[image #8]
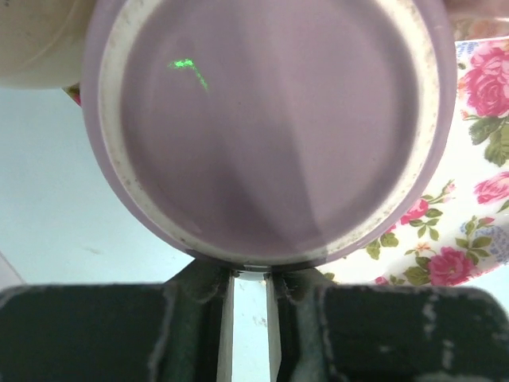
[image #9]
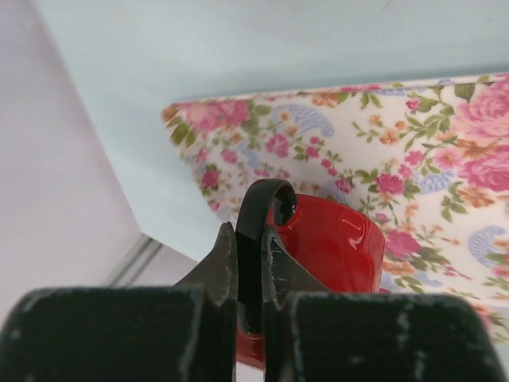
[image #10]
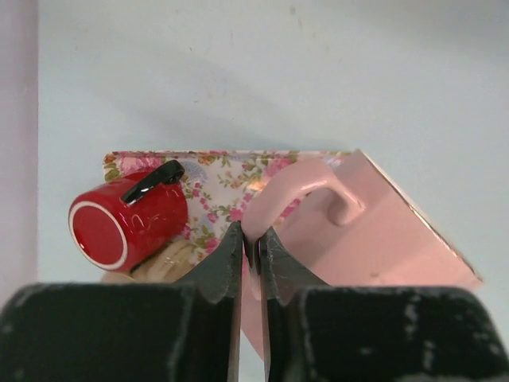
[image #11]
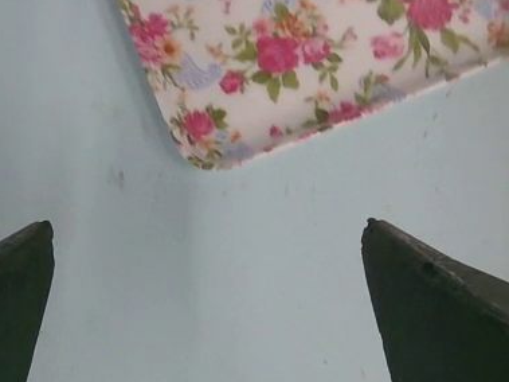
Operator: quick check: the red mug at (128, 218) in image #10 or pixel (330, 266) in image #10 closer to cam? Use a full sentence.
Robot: When the red mug at (128, 218) in image #10 and pixel (330, 266) in image #10 are compared by distance to the camera, the closer is pixel (330, 266) in image #10.
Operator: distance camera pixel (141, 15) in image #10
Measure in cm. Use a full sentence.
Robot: The estimated depth of pixel (141, 15) in image #10 from the camera is 29.5 centimetres.
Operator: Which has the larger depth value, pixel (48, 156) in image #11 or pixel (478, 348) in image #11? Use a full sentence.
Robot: Of pixel (48, 156) in image #11 and pixel (478, 348) in image #11, the one sitting further away is pixel (48, 156) in image #11.
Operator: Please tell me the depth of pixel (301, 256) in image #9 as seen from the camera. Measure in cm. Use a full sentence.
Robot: The distance between the camera and pixel (301, 256) in image #9 comes out to 15.6 centimetres.
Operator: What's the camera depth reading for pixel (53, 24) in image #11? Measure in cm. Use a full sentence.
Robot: In camera coordinates, pixel (53, 24) in image #11 has a depth of 29.8 centimetres.
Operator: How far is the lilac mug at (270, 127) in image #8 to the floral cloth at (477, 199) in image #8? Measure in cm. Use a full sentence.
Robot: A string stretched from the lilac mug at (270, 127) in image #8 to the floral cloth at (477, 199) in image #8 would measure 14.1 centimetres.
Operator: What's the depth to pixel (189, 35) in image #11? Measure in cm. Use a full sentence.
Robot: The depth of pixel (189, 35) in image #11 is 29.8 centimetres.
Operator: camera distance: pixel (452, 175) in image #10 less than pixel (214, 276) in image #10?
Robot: no
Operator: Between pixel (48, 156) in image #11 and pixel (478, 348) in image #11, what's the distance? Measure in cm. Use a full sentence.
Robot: The distance of pixel (48, 156) in image #11 from pixel (478, 348) in image #11 is about 25.5 centimetres.
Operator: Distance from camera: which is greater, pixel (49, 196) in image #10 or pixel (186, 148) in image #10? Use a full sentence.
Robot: Between pixel (49, 196) in image #10 and pixel (186, 148) in image #10, the object deeper in the scene is pixel (49, 196) in image #10.
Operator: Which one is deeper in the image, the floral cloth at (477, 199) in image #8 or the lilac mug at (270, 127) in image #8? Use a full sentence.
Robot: Comparing how far the lilac mug at (270, 127) in image #8 and the floral cloth at (477, 199) in image #8 are from the camera, the farther is the floral cloth.
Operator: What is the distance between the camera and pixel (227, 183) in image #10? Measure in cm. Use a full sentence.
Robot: Looking through the camera, pixel (227, 183) in image #10 is about 32.1 centimetres away.
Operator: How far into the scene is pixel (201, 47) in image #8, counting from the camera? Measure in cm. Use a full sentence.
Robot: In camera coordinates, pixel (201, 47) in image #8 has a depth of 7.6 centimetres.
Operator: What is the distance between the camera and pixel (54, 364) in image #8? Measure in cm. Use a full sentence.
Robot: In camera coordinates, pixel (54, 364) in image #8 has a depth of 3.0 centimetres.
